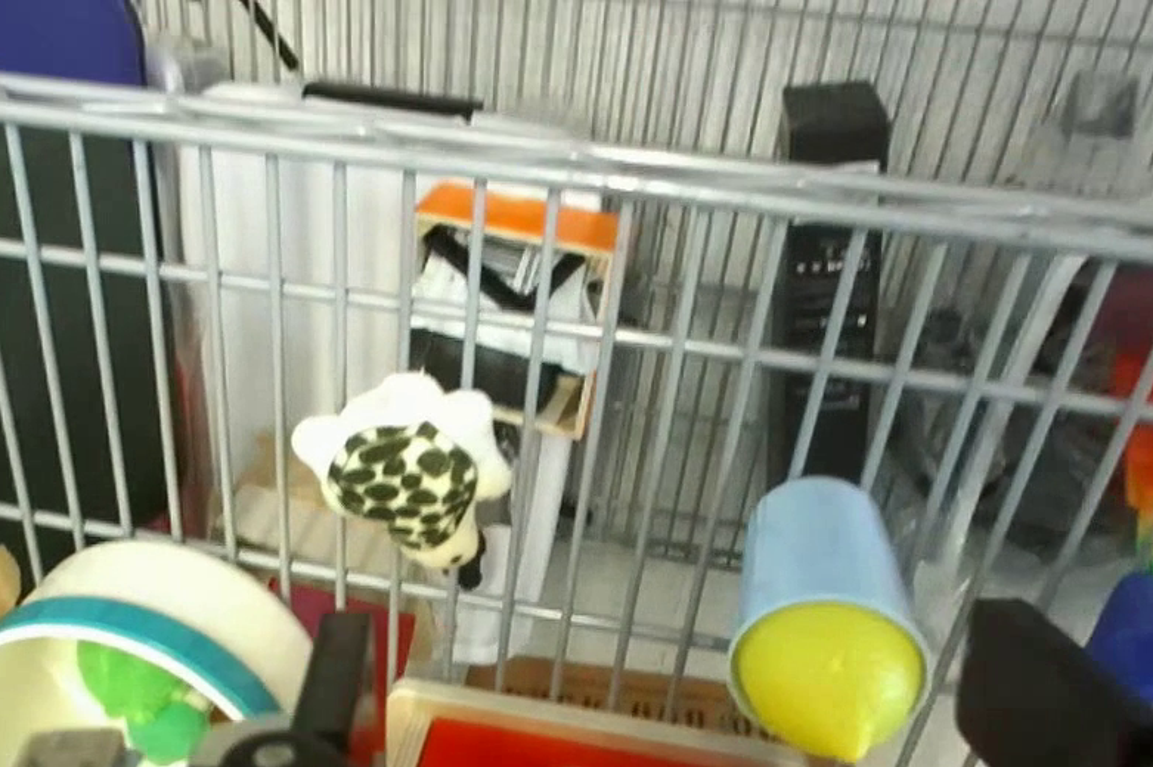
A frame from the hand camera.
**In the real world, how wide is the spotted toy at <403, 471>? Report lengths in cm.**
It's about 5.5 cm across.

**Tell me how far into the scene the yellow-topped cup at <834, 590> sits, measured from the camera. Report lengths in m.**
0.260 m.

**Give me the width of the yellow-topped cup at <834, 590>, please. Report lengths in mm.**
43 mm or so.

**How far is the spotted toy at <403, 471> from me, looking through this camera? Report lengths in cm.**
The camera is 30.1 cm from the spotted toy at <403, 471>.

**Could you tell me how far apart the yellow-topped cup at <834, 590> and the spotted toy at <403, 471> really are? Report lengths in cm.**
approx 11.8 cm

